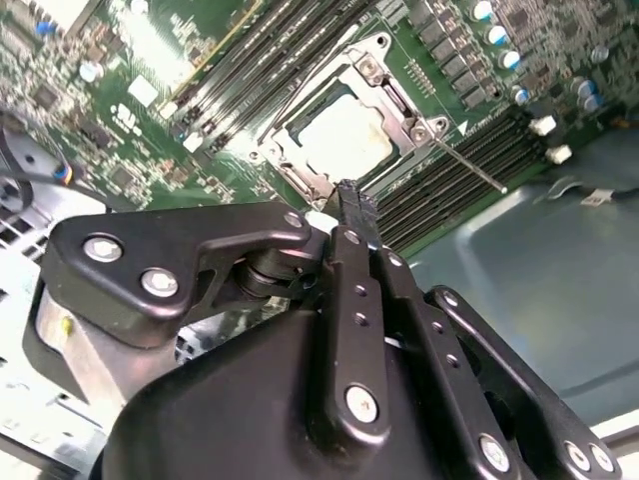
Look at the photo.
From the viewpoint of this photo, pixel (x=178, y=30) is 20.3 cm away.
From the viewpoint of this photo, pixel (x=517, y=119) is 20.9 cm away.
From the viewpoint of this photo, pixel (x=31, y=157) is 25.5 cm away.
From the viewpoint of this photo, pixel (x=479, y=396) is 7.7 cm away.
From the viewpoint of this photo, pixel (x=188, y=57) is 21.0 cm away.
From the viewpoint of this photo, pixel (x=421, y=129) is 21.8 cm away.
